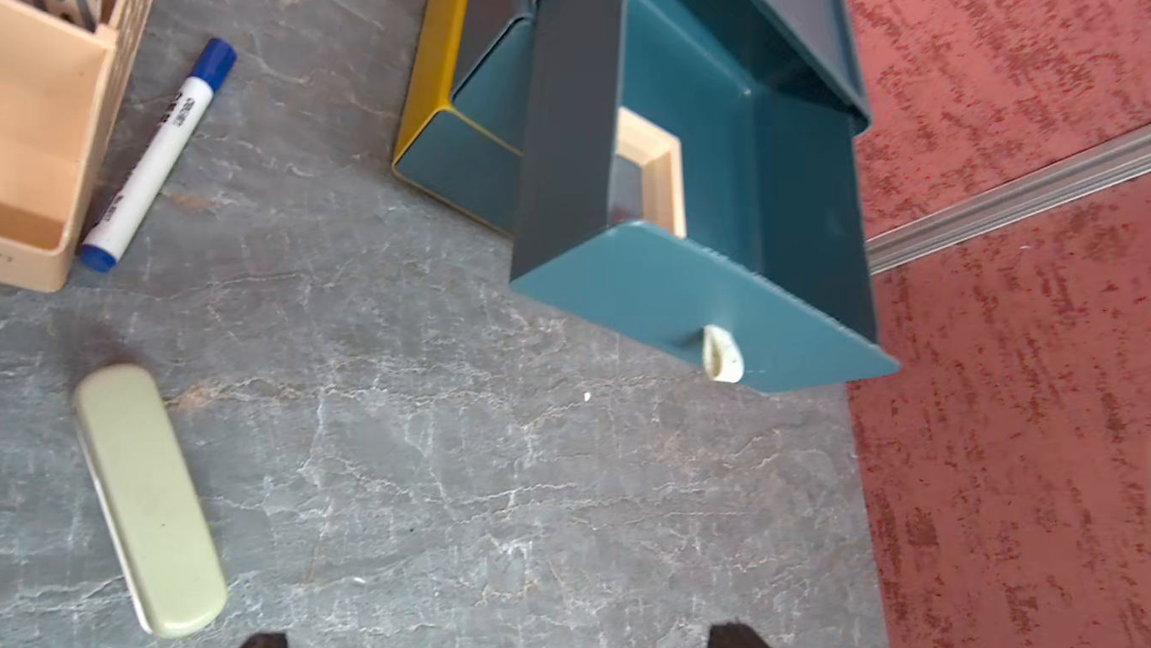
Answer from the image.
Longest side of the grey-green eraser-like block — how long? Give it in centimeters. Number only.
10.4
